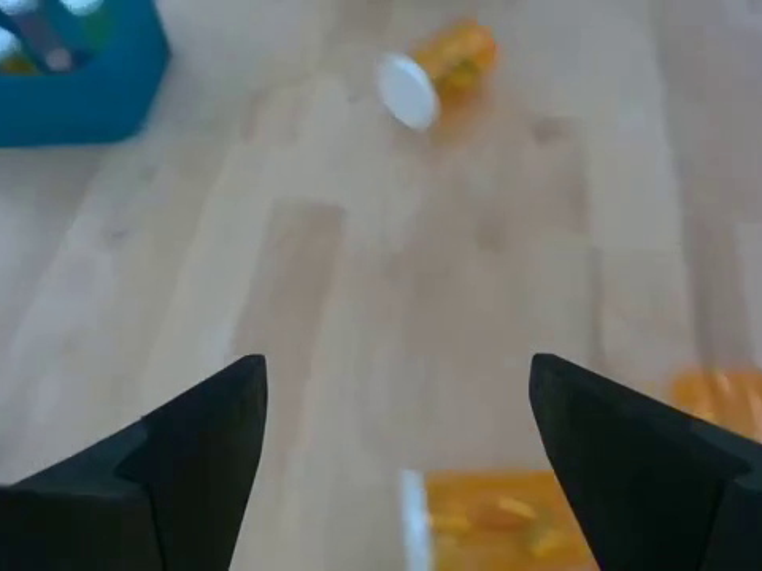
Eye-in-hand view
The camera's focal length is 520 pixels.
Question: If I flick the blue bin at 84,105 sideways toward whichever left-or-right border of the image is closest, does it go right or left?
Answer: Left.

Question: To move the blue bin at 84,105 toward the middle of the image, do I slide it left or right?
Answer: Right.

